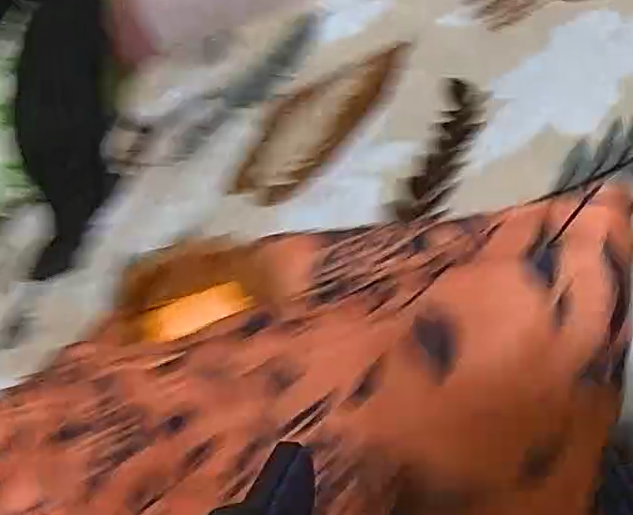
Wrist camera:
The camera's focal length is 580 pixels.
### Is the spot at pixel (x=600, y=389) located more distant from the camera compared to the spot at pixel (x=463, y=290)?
no

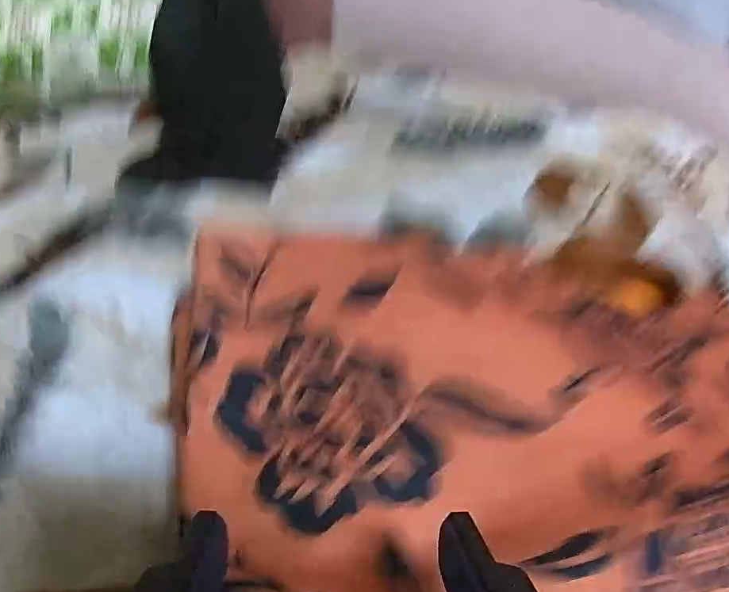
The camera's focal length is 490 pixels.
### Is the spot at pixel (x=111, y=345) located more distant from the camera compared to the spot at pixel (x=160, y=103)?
no

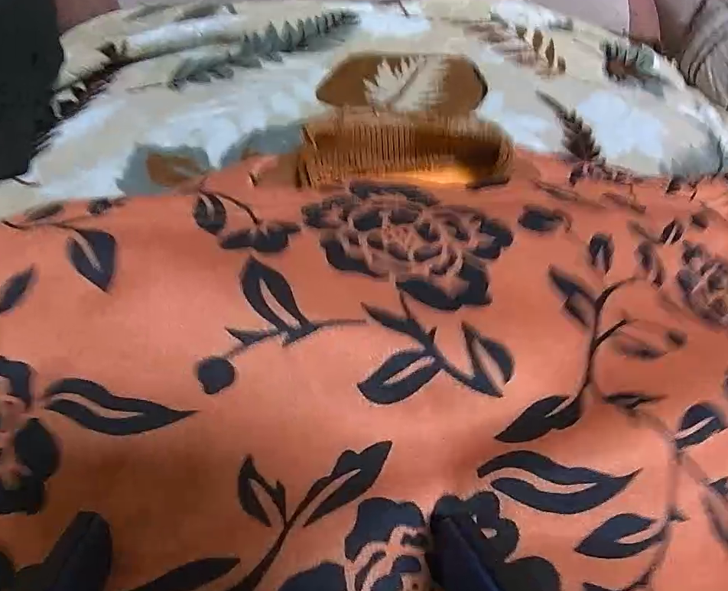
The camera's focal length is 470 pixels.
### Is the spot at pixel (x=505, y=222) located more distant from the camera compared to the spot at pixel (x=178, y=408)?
yes

